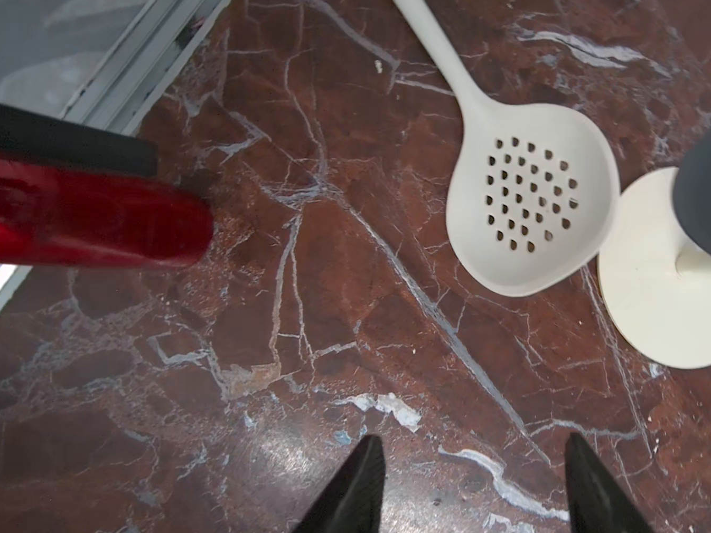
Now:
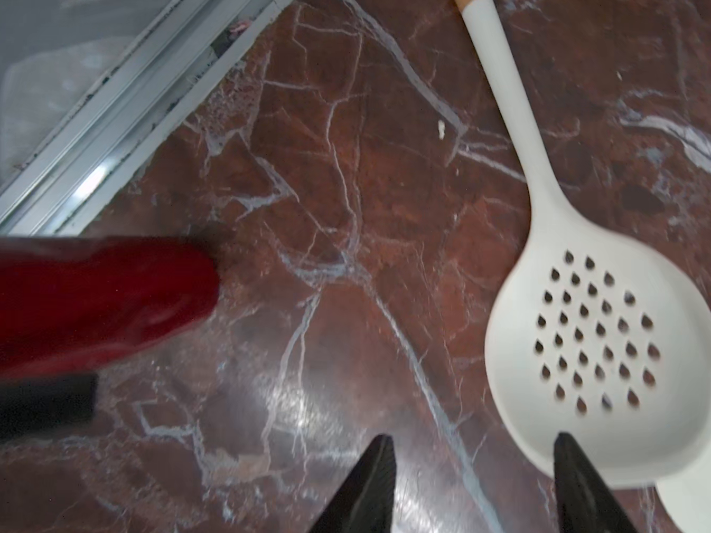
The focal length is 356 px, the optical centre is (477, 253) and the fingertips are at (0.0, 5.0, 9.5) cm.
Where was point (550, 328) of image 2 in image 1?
[496, 202]
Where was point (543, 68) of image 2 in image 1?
[450, 8]
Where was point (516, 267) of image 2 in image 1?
[459, 161]
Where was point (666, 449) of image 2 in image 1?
[589, 238]
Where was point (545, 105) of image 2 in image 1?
[457, 35]
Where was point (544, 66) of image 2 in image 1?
[450, 7]
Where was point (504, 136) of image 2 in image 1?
[430, 63]
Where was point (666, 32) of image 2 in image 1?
out of view
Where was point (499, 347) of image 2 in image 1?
[459, 227]
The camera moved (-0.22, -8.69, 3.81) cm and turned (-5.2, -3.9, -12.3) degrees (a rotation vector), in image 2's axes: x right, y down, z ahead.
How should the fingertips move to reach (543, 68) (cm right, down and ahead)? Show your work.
Match in image 1: (450, 8)
Lens distortion: small, but non-square pixels can throw off triangulation
Estimated depth ≈ 19.9 cm
Right of the camera ≈ 3.7 cm
Down from the camera ≈ -9.7 cm
Offset = (right, down, depth) - fingertips = (3.7, -9.7, 19.9) - (0.0, 5.0, 9.5) = (3.7, -14.7, 10.4) cm
Is that point where the fingertips would close? no
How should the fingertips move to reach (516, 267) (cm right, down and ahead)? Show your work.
Match in image 1: (459, 161)
Lens distortion: small
Corrected for the turn = (459, 161) rotated by (5.2, 3.9, 12.3) degrees = (507, 127)
Shift in y = 127 - 267 = -140 px
Pixels from centre = 127 - 253 = -126 px
Depth = (focal length × move down - pixels from centre × move ahead) / shift = (356 × (-8.69) - (-126) × 3.81) / (-140) = (-3093.64 - (-480.06)) / (-140) = -2613.58 / (-140) = 18.7 cm
Right of the camera = (x - centre x) × depth / focal length = (516 - 477) × 18.7 / 356 = 2.0 cm
Down from the camera = (y - centre y) × depth / focal length = (267 - 253) × 18.7 / 356 = 0.7 cm
Offset = (right, down, depth) - fingertips = (2.0, 0.7, 18.7) - (0.0, 5.0, 9.5) = (2.0, -4.3, 9.2) cm
Is that point where the fingertips would close? no
